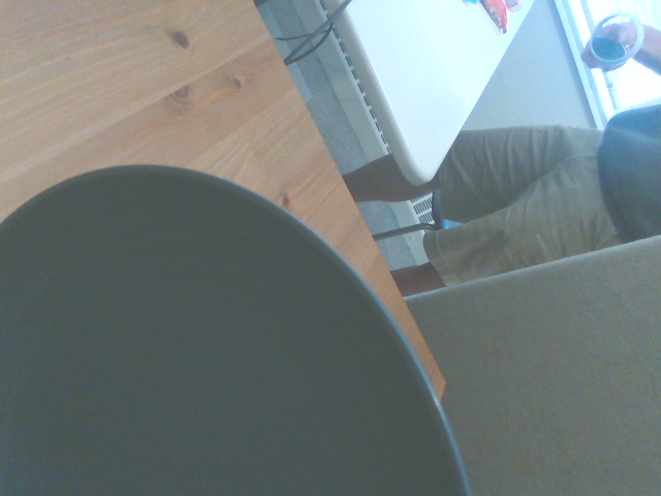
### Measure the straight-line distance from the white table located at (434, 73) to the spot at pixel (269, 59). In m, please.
~0.421m

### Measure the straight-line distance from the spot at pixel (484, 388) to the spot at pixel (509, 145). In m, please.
~0.633m

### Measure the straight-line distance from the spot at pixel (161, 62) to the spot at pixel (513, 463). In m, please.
~0.840m

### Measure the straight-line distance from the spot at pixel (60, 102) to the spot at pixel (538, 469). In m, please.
~0.890m

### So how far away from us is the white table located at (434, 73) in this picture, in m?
~0.908m

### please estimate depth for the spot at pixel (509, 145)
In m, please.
~1.436m

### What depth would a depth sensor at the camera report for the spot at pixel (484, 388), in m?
~1.046m

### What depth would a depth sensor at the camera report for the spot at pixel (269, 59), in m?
~0.552m

